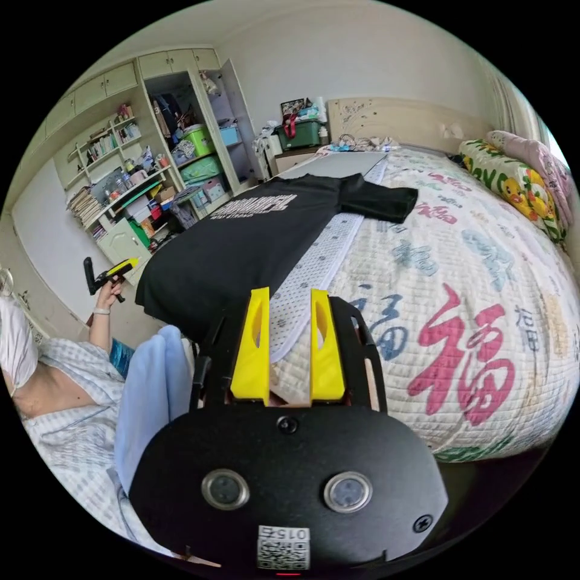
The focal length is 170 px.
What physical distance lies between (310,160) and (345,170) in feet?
2.08

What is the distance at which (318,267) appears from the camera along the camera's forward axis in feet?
0.89

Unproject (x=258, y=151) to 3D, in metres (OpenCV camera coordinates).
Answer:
(-0.393, -1.782, 1.689)

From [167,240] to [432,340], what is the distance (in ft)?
9.75

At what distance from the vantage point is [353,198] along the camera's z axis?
1.249 ft

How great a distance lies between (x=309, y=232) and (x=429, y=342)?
280mm

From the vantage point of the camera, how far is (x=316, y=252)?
296 millimetres

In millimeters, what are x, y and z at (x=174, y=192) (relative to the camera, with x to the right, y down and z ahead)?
(-1465, -1283, 1639)

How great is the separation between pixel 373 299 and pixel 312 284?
9.0cm

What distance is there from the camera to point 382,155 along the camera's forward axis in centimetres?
89.5

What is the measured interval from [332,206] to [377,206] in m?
0.11

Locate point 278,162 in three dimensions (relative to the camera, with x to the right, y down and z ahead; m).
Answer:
(-0.141, -1.543, 1.665)

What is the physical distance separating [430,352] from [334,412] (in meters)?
0.19

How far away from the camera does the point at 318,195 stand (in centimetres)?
44.3

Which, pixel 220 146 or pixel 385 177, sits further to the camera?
pixel 220 146

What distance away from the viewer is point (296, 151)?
158.0cm

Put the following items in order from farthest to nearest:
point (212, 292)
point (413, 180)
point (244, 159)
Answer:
1. point (244, 159)
2. point (413, 180)
3. point (212, 292)

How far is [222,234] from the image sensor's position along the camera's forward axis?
0.41 meters

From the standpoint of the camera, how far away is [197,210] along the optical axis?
1.82m

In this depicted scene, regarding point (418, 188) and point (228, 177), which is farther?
point (228, 177)

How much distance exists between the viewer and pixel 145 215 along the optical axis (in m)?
1.59

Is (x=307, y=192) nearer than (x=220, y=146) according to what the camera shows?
Yes

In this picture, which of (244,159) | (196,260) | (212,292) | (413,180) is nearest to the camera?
(212,292)
